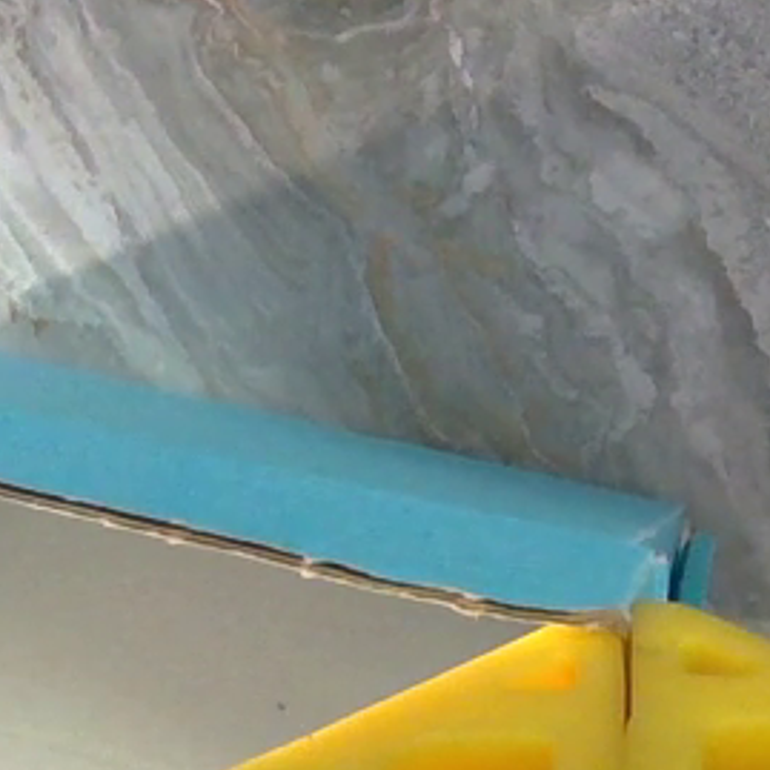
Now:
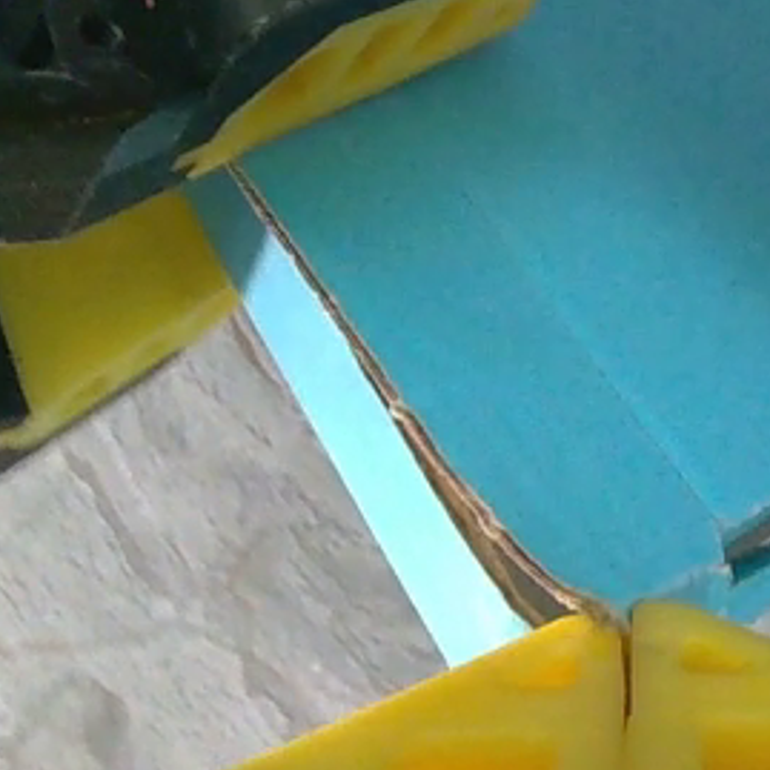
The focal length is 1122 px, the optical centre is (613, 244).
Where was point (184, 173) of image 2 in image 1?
moved
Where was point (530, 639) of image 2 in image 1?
on the gripper
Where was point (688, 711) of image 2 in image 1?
on the gripper
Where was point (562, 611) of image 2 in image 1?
moved
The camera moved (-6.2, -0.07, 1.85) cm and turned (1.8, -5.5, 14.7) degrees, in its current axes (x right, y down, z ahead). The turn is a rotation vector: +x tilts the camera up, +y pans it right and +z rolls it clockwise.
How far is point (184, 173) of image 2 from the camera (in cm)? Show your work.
In image 1: it moved, so can't triangulate
Estimated depth ≈ 10.1 cm
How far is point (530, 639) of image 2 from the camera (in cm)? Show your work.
In image 1: it moves with the camera, so can't triangulate
Estimated depth ≈ 8.4 cm
